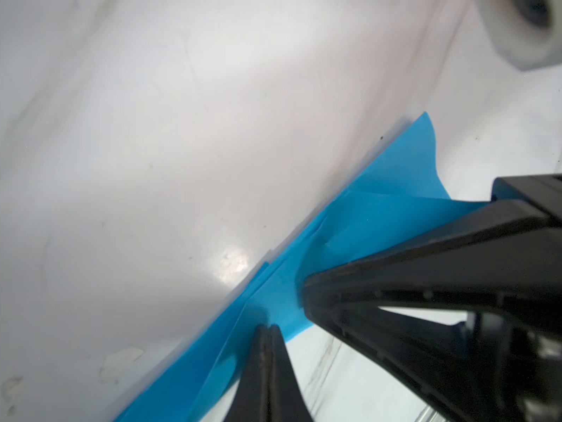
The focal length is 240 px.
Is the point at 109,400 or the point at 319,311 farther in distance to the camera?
the point at 319,311

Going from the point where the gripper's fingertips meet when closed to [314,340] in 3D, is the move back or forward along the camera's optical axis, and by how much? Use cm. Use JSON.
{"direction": "forward", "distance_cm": 2.1}

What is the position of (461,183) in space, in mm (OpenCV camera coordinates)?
(122, -18, 167)

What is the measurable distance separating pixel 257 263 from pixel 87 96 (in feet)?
0.234

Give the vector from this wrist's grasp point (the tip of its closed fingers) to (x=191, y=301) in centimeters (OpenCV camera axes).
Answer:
(-2.5, -1.9, -1.4)

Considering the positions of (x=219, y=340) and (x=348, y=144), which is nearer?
(x=219, y=340)

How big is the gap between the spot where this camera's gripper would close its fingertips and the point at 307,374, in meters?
0.039

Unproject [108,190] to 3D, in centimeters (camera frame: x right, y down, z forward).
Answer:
(-4.9, -0.5, 6.3)

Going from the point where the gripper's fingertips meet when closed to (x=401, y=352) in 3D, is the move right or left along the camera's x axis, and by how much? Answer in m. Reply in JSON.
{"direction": "right", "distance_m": 0.050}

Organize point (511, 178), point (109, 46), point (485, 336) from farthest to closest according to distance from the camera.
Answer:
point (511, 178) > point (485, 336) > point (109, 46)

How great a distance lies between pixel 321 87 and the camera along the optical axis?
0.094m

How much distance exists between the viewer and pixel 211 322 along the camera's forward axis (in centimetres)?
8.6

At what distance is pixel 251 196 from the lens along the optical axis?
0.086 m

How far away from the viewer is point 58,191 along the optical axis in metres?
0.057

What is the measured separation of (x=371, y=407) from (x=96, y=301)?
6.43 inches

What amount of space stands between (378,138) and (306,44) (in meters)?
0.054

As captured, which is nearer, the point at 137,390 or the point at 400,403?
the point at 137,390

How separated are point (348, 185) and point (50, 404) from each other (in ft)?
0.407

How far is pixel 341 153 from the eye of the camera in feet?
0.348

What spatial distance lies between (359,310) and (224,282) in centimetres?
5.6

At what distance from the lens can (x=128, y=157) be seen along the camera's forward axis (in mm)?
64

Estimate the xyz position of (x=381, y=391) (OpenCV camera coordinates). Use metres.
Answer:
(0.062, 0.106, 0.154)

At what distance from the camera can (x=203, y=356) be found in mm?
84

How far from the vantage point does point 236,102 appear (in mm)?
77

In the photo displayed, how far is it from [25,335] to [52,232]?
26 mm

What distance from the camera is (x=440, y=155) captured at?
5.84 inches

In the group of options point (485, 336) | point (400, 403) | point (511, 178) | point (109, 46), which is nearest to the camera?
point (109, 46)
